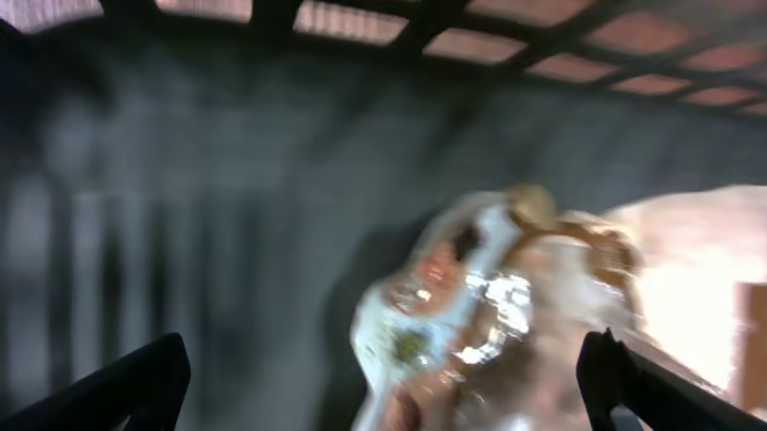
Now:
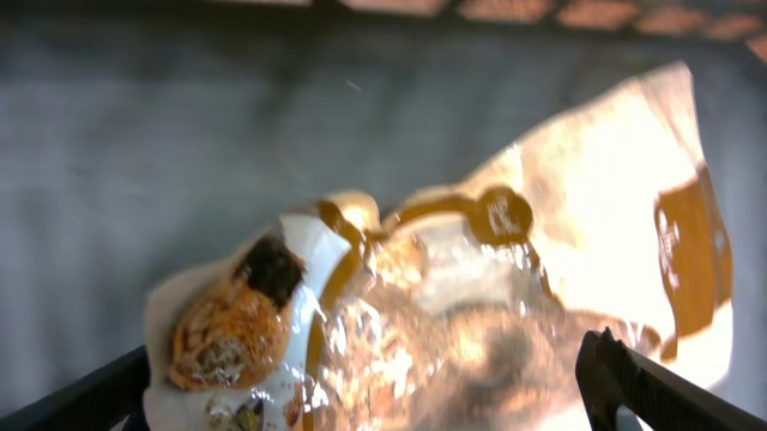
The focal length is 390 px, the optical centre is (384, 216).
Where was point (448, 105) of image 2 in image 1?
[579, 157]
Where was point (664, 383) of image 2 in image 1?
on the gripper
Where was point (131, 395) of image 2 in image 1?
on the gripper
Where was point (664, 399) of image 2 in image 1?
on the gripper
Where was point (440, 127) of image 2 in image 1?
[570, 175]
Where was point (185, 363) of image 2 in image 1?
moved
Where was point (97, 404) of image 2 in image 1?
on the gripper
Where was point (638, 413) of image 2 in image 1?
on the gripper
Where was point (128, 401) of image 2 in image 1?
on the gripper
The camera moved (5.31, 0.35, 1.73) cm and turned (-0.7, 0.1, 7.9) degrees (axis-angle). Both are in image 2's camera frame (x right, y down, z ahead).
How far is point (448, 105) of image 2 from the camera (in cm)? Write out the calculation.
In image 1: (579, 157)
Lens distortion: small
Corrected for the turn = (579, 157) rotated by (0.7, -0.1, -7.9) degrees = (568, 126)
Parallax in x = 568 − 448 = 120 px
Pixels from centre = 568 − 384 = 184 px
Depth = (focal length × move right − pixels from centre × move ahead) ÷ parallax = (390 × 5.31 − 184 × 1.73) ÷ 120 = (2070.9 − 318.32) ÷ 120 = 1752.58 ÷ 120 = 14.6 cm
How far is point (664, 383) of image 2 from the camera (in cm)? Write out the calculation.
In image 1: it moves with the camera, so can't triangulate
Depth ≈ 6.8 cm
